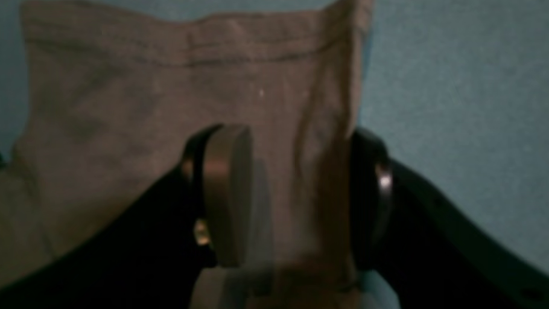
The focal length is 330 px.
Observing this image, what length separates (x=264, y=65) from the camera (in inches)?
5.25

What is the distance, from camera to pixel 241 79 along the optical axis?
0.135 meters

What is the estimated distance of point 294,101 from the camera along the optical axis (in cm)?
13.1

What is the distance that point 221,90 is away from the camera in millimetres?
137

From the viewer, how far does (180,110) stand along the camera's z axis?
5.57 inches
